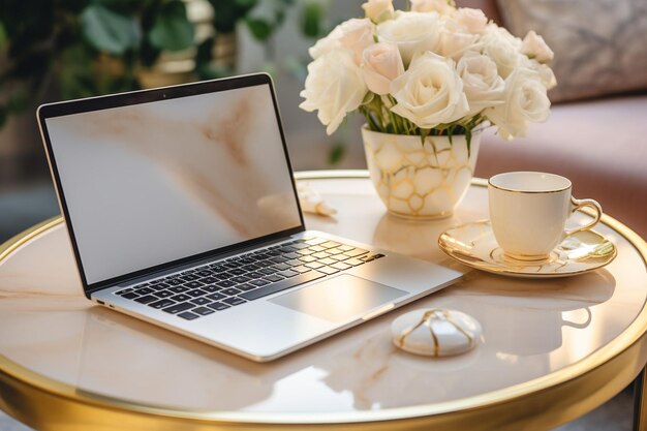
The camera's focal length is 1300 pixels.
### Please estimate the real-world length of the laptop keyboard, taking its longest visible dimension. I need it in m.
It's about 0.25 metres long.

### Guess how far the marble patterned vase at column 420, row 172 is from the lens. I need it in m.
I'd say 1.40 metres.

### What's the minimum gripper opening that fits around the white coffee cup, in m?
Looks like 0.11 metres.

